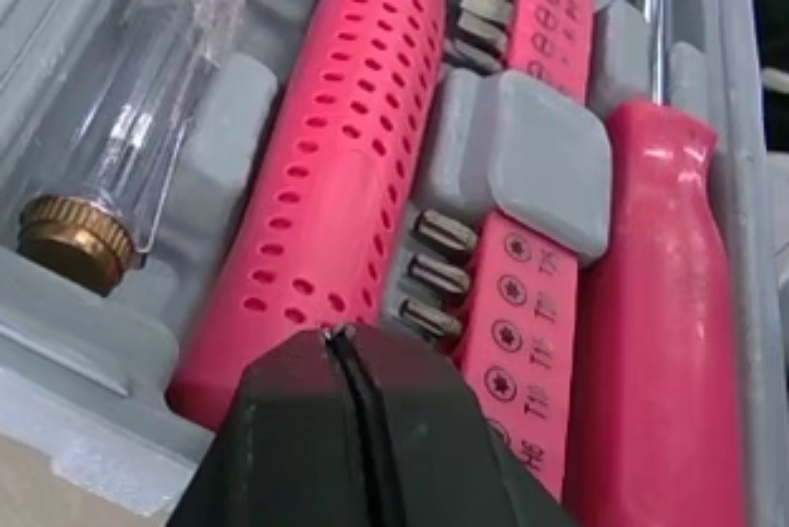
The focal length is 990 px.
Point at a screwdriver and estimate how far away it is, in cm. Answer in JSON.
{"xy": [316, 245], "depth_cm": 11.4}
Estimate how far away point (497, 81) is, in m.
0.140
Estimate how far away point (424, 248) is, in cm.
13.4
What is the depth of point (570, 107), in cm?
14.5
